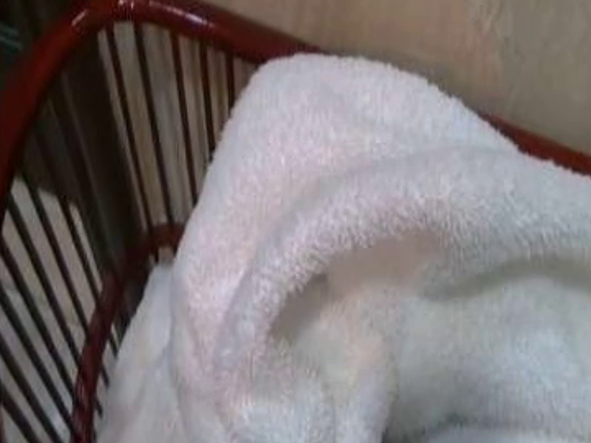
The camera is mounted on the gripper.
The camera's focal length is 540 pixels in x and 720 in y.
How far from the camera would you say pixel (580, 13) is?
about 20.5cm
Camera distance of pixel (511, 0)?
about 21.3cm
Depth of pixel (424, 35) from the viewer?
about 23.4cm
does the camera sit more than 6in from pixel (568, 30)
yes
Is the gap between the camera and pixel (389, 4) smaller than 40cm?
yes
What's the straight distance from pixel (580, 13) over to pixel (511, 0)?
about 2.5cm
